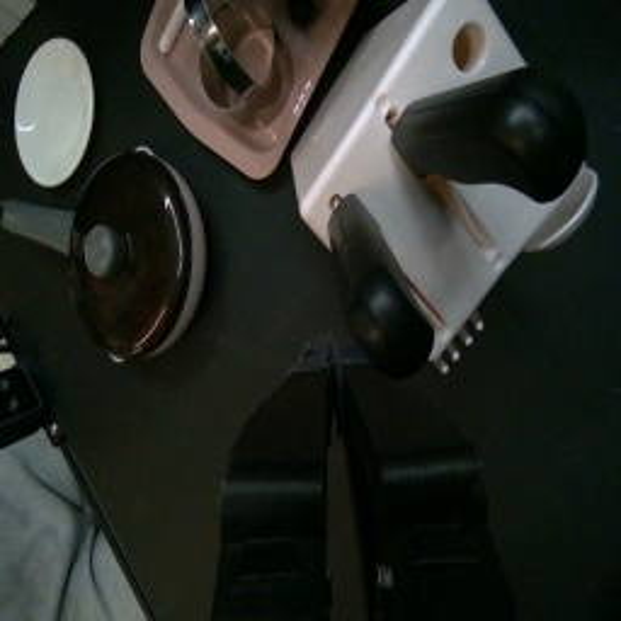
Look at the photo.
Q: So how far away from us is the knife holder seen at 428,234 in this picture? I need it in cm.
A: Approx. 11.9 cm.
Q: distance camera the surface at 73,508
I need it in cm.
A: Approx. 54.7 cm.
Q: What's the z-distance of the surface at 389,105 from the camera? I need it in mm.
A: Approx. 111 mm.
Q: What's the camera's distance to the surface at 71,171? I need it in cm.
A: Approx. 31.9 cm.
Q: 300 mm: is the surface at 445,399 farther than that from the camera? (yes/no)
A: No.
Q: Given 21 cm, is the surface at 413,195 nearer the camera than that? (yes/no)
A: Yes.
